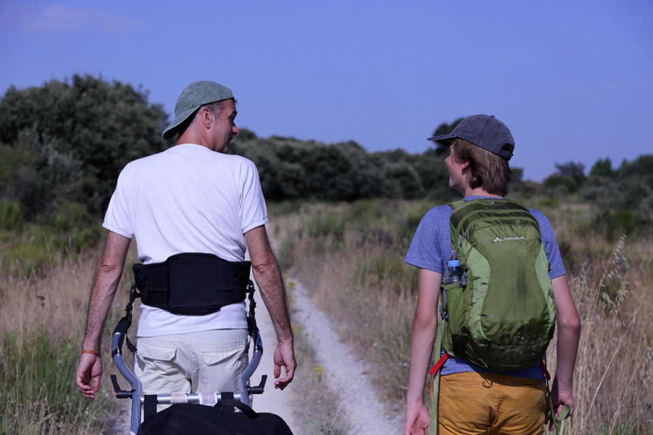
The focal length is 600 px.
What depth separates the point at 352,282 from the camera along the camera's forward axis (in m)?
9.17

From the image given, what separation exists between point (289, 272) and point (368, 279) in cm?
553

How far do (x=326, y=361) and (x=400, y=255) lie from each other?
341cm

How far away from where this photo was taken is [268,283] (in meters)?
2.77

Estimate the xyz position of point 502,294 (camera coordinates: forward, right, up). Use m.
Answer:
(2.05, 0.60, -0.26)

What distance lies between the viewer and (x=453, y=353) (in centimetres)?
228

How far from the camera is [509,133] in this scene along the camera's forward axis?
2387 mm

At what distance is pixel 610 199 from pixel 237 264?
23318 millimetres

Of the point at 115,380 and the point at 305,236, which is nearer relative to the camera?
the point at 115,380

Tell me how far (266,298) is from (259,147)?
135 feet

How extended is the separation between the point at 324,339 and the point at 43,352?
4.19 metres

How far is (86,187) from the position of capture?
55.3 ft

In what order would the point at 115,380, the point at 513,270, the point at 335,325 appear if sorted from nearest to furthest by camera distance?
the point at 513,270 < the point at 115,380 < the point at 335,325

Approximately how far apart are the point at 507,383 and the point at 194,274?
135 centimetres

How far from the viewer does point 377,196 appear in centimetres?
4831

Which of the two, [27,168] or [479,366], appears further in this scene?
[27,168]

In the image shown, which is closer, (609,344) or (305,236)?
(609,344)

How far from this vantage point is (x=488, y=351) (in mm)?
2096

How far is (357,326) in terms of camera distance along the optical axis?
7777mm

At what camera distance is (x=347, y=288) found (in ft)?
29.5

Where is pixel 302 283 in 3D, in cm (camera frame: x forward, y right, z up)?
(1247, -50, -137)

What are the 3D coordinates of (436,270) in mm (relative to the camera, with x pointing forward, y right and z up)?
(2326, 426, -205)

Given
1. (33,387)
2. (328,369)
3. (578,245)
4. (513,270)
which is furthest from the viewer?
(578,245)
